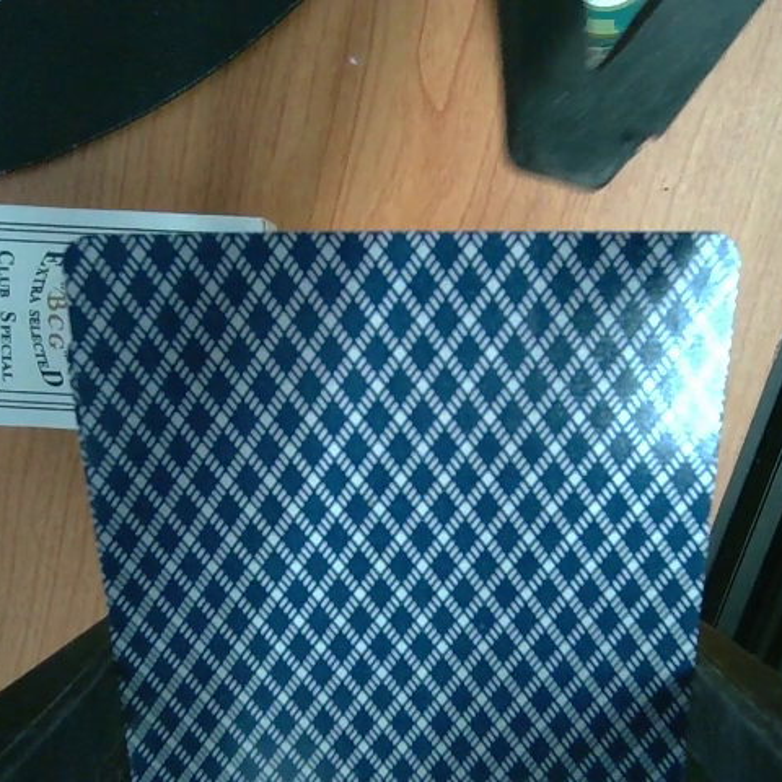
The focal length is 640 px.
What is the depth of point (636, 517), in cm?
6.5
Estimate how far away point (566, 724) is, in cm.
7.0
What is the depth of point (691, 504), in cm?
6.4
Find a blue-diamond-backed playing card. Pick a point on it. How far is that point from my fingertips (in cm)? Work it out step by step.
Where the fingertips would meet: at (404, 624), depth ~ 9.5 cm
Blue-diamond-backed playing card: at (399, 468), depth ~ 6.4 cm
Ahead = object depth - fingertip depth = 6.4 - 9.5 = -3.1 cm
Right of the fingertips ~ -0.1 cm
Down from the fingertips ~ -2.7 cm
Straight-line distance = sqrt(ahead**2 + right**2 + down**2) = sqrt((-3.1)**2 + (-0.1)**2 + (-2.7)**2) = 4.1 cm
